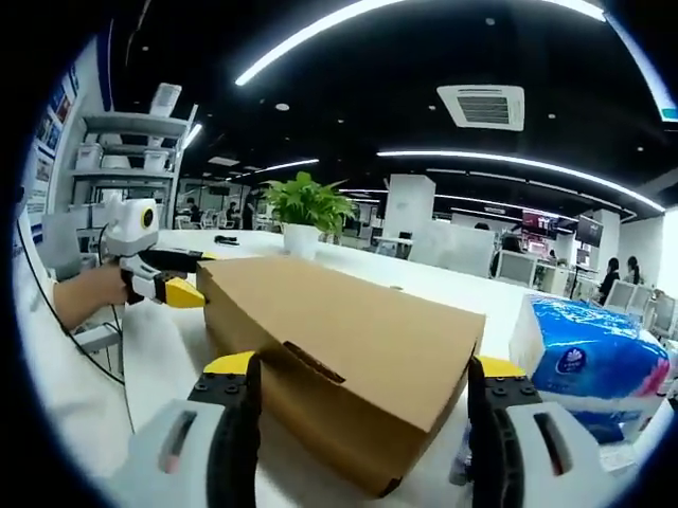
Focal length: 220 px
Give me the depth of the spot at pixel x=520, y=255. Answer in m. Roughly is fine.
1.91 m.
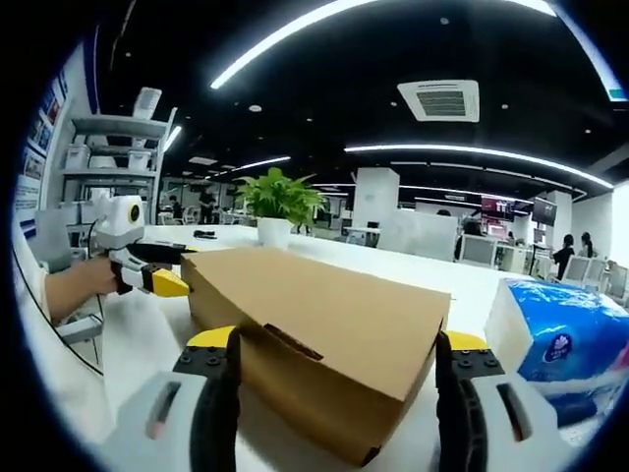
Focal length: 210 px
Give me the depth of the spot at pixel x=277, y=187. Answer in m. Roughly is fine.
0.78 m.
